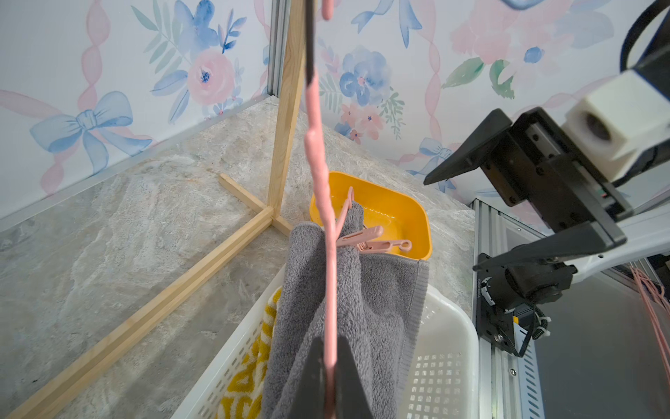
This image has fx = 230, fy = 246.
1. From where this photo was taken, how far away is the point at [394, 330] (mm)? Roughly is fine. Tell me briefly.
I'd estimate 298 mm.
2. How far away from the viewer does the point at [296, 249] sit (mm)? Roughly is fine. Tell me briefly.
Roughly 271 mm from the viewpoint.
3. whether the point at [577, 233] is farther from the viewer than the point at [97, 194]
Nope.
4. Please verify whether the lens is less than 300 mm from the point at [293, 273].
Yep.
5. How far is the point at [187, 166] from me, looking through this camera (mm)? Roughly is fine. Tell me briefly.
Approximately 491 mm.
6. Let me know the depth of the point at [440, 28]. In mm, please. Roughly is fine. Tell me briefly.
Roughly 530 mm from the viewpoint.
